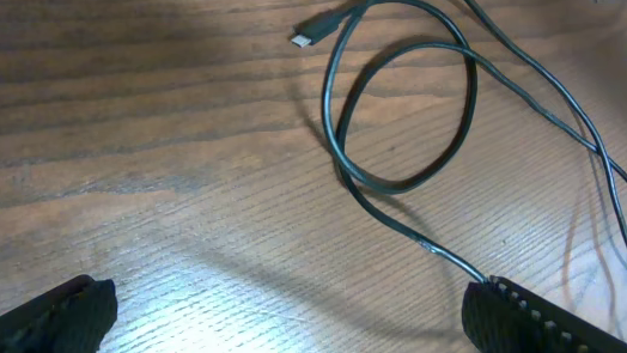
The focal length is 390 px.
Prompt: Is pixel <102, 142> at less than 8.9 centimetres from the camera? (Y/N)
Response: N

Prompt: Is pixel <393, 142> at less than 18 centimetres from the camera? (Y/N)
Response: N

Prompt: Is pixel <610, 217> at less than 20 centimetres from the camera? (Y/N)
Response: N

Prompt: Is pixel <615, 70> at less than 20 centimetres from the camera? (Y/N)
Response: N

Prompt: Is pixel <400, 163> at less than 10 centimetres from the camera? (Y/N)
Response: N

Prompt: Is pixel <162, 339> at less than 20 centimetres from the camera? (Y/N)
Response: Y

